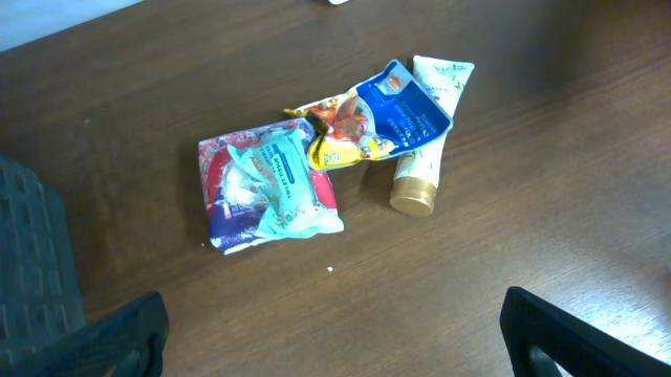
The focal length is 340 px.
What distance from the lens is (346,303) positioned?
37.1 centimetres

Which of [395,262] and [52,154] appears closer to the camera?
[395,262]

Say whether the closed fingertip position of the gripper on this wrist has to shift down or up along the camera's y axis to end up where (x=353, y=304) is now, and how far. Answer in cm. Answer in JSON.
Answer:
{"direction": "down", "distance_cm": 9.1}

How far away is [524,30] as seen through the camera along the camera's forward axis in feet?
1.540

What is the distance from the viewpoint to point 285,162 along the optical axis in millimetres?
318

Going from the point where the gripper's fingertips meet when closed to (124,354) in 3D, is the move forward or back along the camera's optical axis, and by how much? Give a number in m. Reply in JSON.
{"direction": "back", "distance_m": 0.018}

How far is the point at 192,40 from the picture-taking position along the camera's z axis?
48.3 cm

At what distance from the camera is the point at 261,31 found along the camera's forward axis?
19.00 inches

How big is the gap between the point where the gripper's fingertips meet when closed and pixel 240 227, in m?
0.267

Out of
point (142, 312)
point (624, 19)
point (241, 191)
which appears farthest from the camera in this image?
point (624, 19)

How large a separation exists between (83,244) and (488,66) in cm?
55.6

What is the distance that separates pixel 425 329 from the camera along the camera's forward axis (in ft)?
1.182

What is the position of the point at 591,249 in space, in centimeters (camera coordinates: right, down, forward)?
(28.8, 6.8, 37.9)

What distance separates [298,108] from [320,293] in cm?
22.9

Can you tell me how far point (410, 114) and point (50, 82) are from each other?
1.618 ft

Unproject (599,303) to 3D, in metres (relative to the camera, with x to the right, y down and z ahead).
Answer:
(0.283, 0.122, 0.362)

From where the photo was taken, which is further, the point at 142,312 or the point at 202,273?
the point at 202,273

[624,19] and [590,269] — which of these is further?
[624,19]

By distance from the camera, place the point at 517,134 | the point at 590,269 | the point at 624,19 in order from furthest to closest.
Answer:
the point at 624,19 > the point at 517,134 > the point at 590,269

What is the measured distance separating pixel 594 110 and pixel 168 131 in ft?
1.803

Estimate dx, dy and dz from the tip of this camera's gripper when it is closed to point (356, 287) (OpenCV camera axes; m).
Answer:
(0.024, 0.074, 0.280)

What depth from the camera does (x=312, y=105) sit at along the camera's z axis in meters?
0.436

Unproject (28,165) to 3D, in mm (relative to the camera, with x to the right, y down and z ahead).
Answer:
(-394, -31, 432)

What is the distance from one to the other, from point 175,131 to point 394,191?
29.2cm

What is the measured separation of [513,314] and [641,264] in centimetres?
40.8

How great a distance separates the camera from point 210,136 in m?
0.436

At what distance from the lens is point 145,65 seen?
0.472 m
